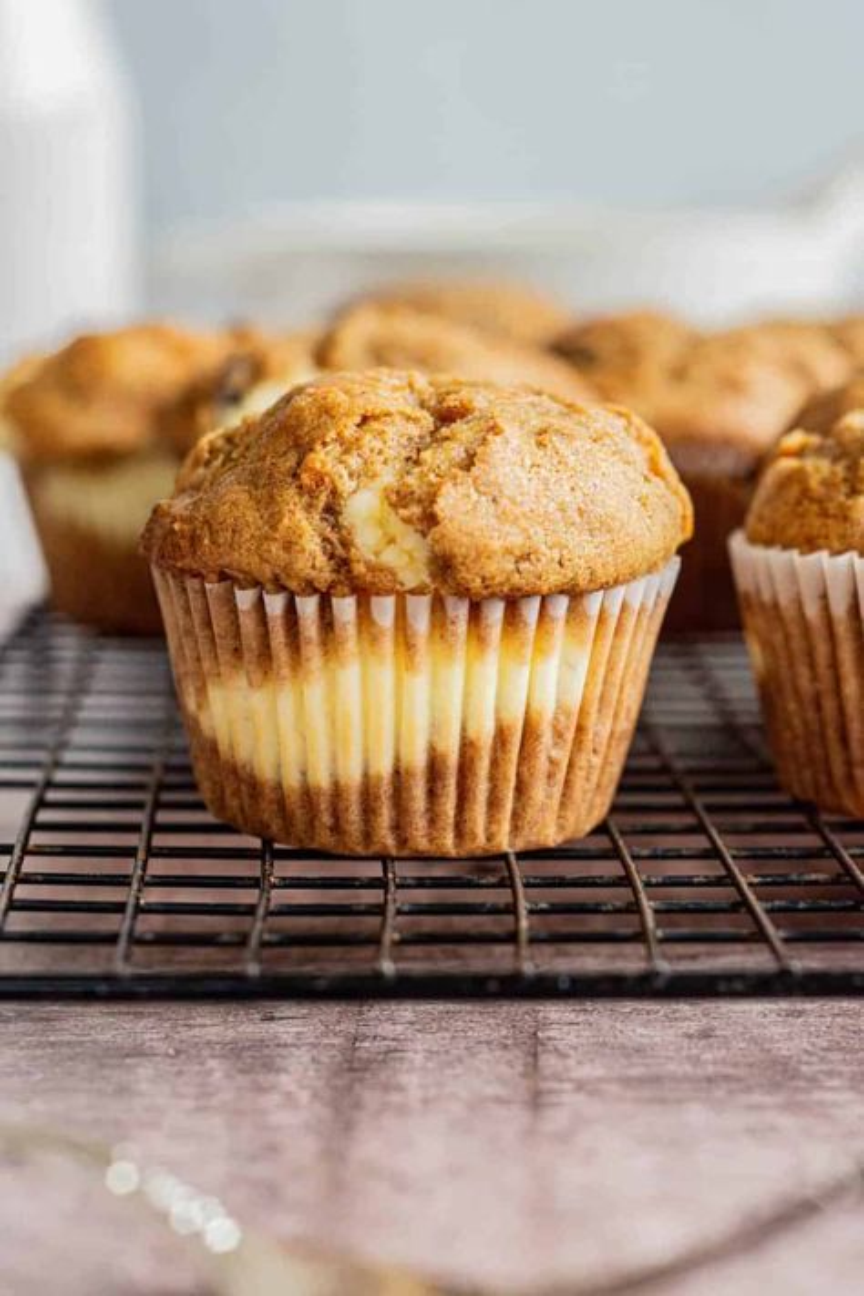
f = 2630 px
Could you work out the distance between the carrot cake muffin at (416, 611) and the pleated cupcake liner at (409, 711)? Tell me briefly.
Around 16 millimetres.
What is the distance between the camera and the point at (502, 480)? Tell me briefly.
339 millimetres from the camera.
Tell me how far into the scene the carrot cake muffin at (416, 611) sits, measured from the camera. Tell me briefly.
I'd say 343 millimetres.
Checking: how far is the point at (859, 793) from the point at (502, 480)? Tell me briefly.
The distance is about 75 millimetres.
Guess how far the point at (859, 793) is from the lens. Tell me briefly.
It's roughly 374 millimetres from the lens.
Please tell me the depth of the pleated cupcake liner at (409, 711) as seen from the camera. Tell me briefly.
Roughly 352 millimetres from the viewpoint.
Give me the depth of the point at (345, 678). Tell me briefly.
350 millimetres, roughly.
